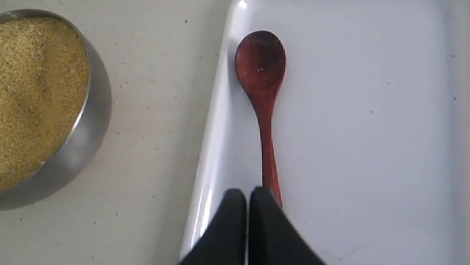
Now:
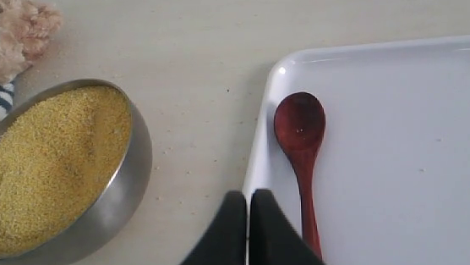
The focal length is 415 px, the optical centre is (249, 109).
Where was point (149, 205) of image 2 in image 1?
[110, 140]
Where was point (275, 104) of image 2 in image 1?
[236, 41]
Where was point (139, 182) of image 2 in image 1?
[101, 124]
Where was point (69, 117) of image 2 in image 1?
[17, 51]
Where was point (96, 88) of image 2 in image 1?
[44, 19]
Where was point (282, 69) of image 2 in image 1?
[243, 3]
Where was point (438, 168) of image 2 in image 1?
[386, 110]
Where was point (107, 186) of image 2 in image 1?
[71, 132]
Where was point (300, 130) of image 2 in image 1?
[261, 70]
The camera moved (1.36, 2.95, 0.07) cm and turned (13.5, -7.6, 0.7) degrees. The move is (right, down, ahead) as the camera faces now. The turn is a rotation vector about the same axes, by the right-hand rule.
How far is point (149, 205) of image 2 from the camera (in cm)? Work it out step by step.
In image 1: (110, 140)
Lens distortion: small
Without the rotation = (110, 140) rotated by (-13.5, 7.6, -0.7) degrees = (165, 241)
Parallax in y = 241 - 205 = 36 px
Pixels from centre = 241 - 109 = 132 px
Depth = (focal length * move down - pixels from centre * move ahead) / parallax = (415 * 2.95 - 132 * 0.07) / 36 = (1224.25 - 9.24) / 36 = 1215.01 / 36 = 33.8 cm
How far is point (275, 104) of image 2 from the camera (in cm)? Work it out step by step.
In image 1: (236, 41)
Lens distortion: small
Without the rotation = (236, 41) rotated by (-13.5, 7.6, -0.7) degrees = (291, 139)
Parallax in y = 139 - 104 = 35 px
Pixels from centre = 139 - 109 = 30 px
Depth = (focal length * move down - pixels from centre * move ahead) / parallax = (415 * 2.95 - 30 * 0.07) / 35 = (1224.25 - 2.1) / 35 = 1222.15 / 35 = 34.9 cm
